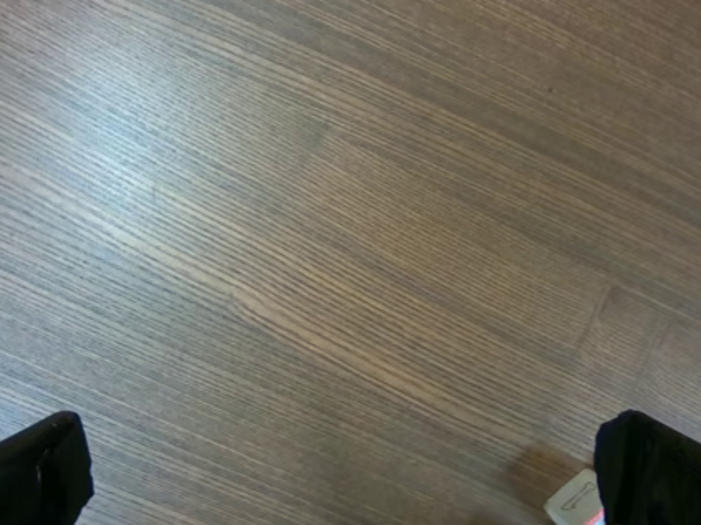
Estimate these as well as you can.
distance camera to the surface at (609, 376) = 10.6in
direct distance the surface at (502, 166)–the surface at (87, 414) = 9.1in
Euclidean distance the surface at (403, 399) to the surface at (678, 184) = 7.2in
depth of the surface at (87, 414) = 9.6in
the surface at (678, 184) camera depth = 11.0in
the surface at (368, 360) distance from lens = 10.2in
spatial distance the surface at (609, 376) to the surface at (305, 275) = 6.3in
